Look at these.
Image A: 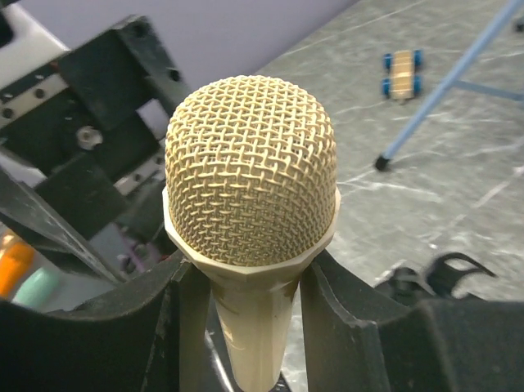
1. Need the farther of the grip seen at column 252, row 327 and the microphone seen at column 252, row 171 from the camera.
The grip.
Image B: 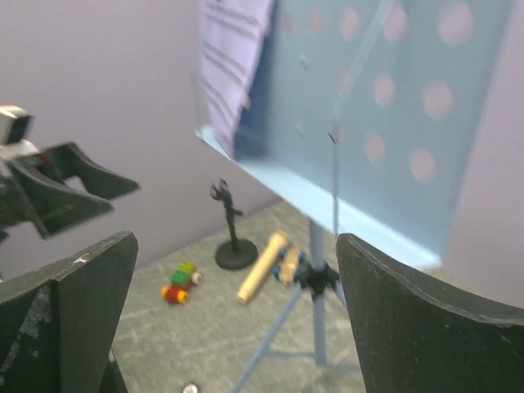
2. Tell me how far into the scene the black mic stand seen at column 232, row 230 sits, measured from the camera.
About 90.6 centimeters.
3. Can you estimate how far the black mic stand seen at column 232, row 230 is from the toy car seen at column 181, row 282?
About 17.7 centimeters.
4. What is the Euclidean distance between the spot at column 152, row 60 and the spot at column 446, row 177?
About 75.0 centimeters.
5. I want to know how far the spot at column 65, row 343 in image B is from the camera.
About 9.1 centimeters.
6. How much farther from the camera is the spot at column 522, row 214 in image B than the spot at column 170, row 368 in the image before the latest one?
57.6 centimeters.
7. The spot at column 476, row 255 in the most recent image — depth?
About 76.2 centimeters.
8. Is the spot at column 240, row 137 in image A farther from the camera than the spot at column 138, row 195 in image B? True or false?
False.
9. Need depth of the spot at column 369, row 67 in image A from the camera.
About 66.3 centimeters.
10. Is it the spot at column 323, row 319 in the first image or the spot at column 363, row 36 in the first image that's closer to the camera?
The spot at column 323, row 319 in the first image.
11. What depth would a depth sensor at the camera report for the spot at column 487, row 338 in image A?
About 3.0 centimeters.
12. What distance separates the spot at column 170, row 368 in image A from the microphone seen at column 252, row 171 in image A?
About 4.9 centimeters.
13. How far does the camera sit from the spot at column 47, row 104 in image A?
About 21.3 centimeters.
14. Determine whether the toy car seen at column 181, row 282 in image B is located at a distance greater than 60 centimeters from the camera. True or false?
True.
